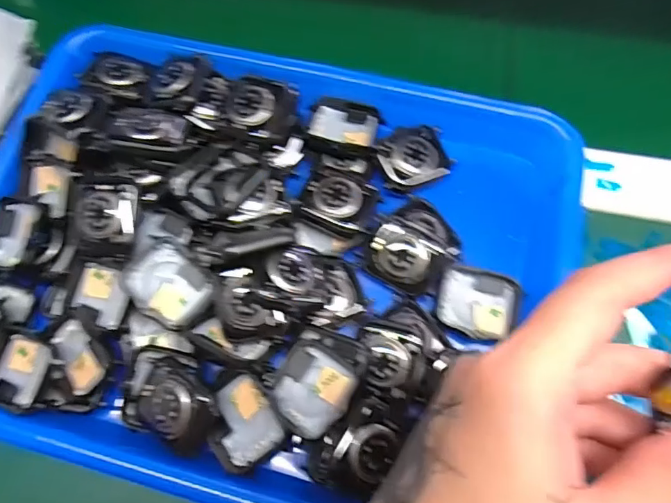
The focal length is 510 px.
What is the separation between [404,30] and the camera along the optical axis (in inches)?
40.88

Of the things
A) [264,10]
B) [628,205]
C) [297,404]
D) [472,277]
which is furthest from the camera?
[264,10]

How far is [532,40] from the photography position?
3.510ft

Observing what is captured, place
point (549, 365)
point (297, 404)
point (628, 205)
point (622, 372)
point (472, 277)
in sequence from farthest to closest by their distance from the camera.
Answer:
1. point (628, 205)
2. point (472, 277)
3. point (297, 404)
4. point (622, 372)
5. point (549, 365)

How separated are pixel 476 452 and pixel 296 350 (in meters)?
0.134

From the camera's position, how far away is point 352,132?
0.315 meters

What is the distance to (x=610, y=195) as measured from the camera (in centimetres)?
32.2

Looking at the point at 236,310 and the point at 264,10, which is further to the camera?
the point at 264,10

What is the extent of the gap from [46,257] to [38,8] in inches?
30.44

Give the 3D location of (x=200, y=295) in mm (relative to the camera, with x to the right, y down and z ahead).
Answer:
(-75, 24, 277)

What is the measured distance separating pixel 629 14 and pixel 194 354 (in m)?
1.099

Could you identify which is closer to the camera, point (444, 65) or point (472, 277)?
point (472, 277)

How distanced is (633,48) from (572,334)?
113.4 centimetres

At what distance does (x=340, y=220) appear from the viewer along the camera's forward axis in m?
0.286

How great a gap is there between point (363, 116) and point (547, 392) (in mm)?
214

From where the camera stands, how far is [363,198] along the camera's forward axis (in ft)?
0.952

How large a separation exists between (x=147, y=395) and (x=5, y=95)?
0.650 feet

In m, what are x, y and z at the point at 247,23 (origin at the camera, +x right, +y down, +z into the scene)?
(-0.183, -0.468, 1.034)

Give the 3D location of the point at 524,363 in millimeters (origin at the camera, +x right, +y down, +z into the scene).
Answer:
(55, 33, 154)

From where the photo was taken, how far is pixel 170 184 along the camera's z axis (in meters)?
0.281

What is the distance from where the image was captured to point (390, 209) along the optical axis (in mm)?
302

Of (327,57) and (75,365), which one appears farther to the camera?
(327,57)

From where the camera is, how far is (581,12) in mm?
1040
